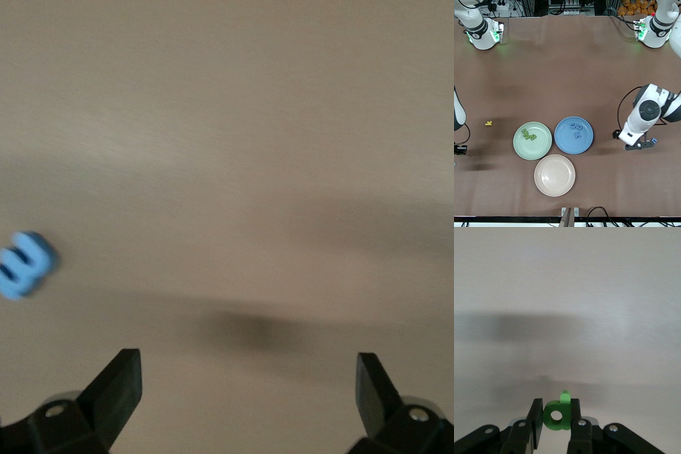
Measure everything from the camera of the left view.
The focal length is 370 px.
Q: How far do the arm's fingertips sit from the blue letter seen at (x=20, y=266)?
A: 5.7 in
